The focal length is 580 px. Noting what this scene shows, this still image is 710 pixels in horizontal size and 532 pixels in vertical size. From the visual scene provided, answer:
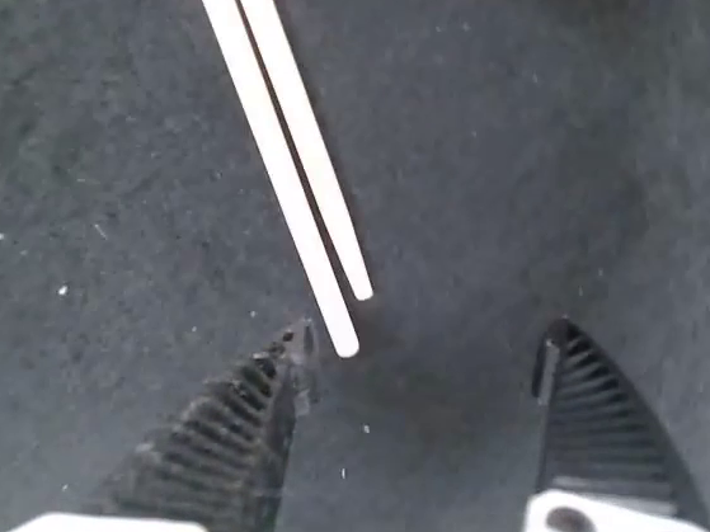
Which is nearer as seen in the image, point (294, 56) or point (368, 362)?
point (294, 56)

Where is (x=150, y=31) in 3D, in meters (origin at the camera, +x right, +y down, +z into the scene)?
(-0.042, -0.048, 0.118)

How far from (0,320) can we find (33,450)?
3.4 centimetres

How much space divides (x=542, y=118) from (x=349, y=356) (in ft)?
0.246

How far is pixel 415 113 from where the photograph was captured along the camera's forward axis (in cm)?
13.2

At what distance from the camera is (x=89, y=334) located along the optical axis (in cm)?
13.4

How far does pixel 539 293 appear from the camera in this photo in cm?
15.2

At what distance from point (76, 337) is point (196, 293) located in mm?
28

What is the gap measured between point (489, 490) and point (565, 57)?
12.0cm

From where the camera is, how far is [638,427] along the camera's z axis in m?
0.094

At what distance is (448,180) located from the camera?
0.453 ft

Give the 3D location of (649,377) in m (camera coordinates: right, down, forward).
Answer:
(0.085, 0.032, 0.166)

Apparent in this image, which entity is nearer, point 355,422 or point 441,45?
point 441,45

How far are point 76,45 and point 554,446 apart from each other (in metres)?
0.116

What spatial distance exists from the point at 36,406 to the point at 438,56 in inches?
4.86

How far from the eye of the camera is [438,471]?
0.540ft

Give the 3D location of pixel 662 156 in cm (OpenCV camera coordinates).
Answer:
(7.7, -2.8, 14.6)

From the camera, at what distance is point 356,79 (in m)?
0.128

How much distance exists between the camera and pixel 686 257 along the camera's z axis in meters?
0.156

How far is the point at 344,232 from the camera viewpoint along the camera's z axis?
13.8 cm
